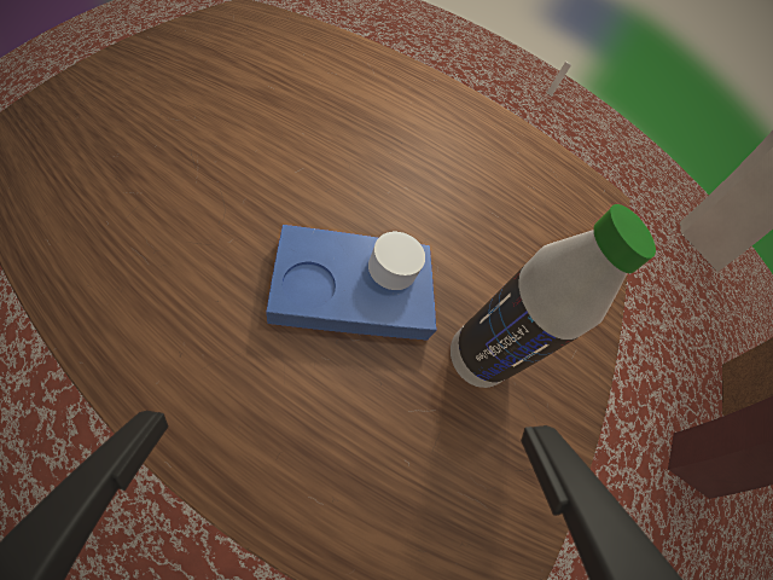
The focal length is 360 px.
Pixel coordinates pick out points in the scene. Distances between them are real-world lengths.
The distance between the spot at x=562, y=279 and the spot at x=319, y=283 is 15.7cm.
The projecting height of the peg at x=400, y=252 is 2.0cm.
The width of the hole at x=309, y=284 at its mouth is 3.6cm.
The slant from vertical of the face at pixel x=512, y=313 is 0 degrees.
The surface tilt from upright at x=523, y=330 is 0 degrees.
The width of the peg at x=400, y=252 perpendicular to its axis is 3.6cm.
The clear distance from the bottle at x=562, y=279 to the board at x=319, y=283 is 1.9cm.
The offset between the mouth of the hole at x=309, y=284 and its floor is 0.3cm.
